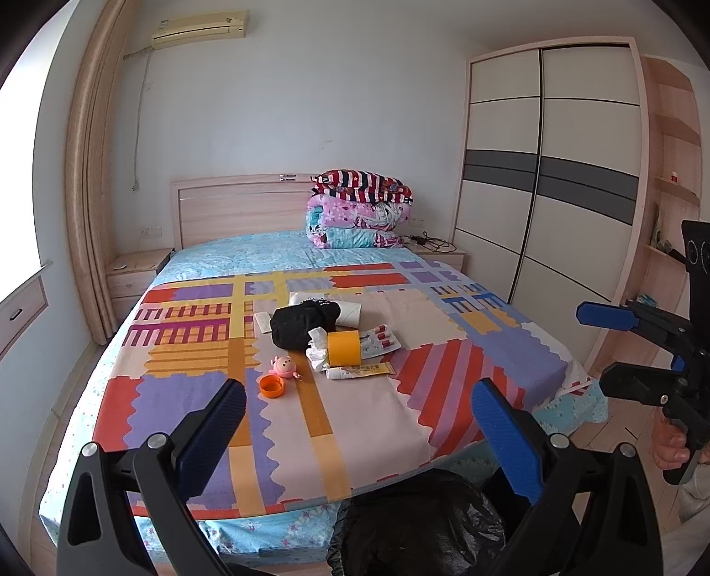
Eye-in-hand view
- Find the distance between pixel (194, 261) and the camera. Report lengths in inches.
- About 58.5 in.
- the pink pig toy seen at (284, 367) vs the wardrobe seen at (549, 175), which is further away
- The wardrobe.
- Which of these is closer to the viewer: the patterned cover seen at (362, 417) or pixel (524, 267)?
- The patterned cover seen at (362, 417).
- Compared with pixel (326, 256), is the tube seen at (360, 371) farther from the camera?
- No.
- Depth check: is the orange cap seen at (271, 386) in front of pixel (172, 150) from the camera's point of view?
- Yes.
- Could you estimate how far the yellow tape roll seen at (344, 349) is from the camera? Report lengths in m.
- About 0.344 m.
